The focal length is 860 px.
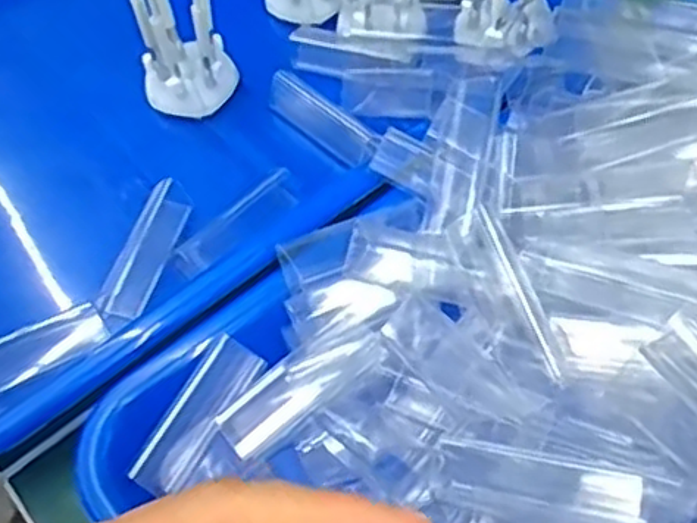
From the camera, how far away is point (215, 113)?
365mm

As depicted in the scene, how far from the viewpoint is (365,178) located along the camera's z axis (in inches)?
12.49

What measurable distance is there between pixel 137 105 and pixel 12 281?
0.09 metres

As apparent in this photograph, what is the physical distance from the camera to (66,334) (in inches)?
12.16

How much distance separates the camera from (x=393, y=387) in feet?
0.91

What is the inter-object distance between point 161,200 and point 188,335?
0.07 metres

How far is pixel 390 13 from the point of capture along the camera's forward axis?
369 millimetres

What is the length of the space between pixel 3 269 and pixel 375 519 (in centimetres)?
20.5

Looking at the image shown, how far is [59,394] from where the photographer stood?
0.902ft

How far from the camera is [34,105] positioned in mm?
372

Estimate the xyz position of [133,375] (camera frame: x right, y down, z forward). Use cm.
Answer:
(-7.1, 3.7, 27.8)

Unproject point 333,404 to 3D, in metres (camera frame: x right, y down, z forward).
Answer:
(-0.006, 0.046, 0.276)

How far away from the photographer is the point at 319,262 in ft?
0.96

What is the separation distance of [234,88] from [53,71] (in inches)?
3.41

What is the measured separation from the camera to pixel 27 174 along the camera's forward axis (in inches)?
13.95

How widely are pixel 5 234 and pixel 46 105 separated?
0.07 metres

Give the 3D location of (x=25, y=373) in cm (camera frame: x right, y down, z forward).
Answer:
(-11.6, 4.0, 30.1)
